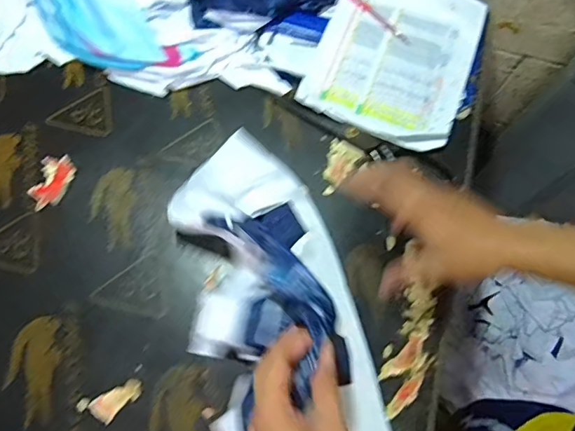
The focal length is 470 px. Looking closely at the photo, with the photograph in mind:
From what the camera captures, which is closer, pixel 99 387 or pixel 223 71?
pixel 99 387

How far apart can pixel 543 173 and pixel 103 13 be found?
94.7 cm

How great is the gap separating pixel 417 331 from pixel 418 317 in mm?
16

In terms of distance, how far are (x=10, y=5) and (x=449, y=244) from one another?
70.1cm

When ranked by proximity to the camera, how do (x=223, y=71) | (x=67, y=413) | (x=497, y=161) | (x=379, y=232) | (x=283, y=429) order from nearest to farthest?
(x=283, y=429)
(x=67, y=413)
(x=379, y=232)
(x=223, y=71)
(x=497, y=161)

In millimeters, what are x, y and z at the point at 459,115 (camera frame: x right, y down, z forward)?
(246, -146, 663)

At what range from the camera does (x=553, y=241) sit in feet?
1.382

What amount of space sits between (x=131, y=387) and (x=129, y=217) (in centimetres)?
19.4

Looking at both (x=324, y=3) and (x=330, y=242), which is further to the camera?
(x=324, y=3)

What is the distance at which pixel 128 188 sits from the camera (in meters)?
0.602

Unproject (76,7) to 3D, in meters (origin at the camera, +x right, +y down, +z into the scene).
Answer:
(-0.299, -0.297, 0.632)

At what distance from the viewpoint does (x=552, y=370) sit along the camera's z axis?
3.669 feet

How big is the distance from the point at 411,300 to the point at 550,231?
7.70 inches

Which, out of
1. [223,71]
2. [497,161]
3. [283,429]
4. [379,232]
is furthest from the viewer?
[497,161]

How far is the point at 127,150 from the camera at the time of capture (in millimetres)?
630

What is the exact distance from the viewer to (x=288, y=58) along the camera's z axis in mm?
667

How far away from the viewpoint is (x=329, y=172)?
631 mm

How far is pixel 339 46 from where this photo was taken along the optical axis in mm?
675

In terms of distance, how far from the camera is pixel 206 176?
60.7 cm

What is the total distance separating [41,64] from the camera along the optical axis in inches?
26.05

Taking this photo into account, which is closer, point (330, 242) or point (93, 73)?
point (330, 242)

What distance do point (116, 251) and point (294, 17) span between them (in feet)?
1.371

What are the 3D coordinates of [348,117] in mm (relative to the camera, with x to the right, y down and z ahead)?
(85, -140, 644)
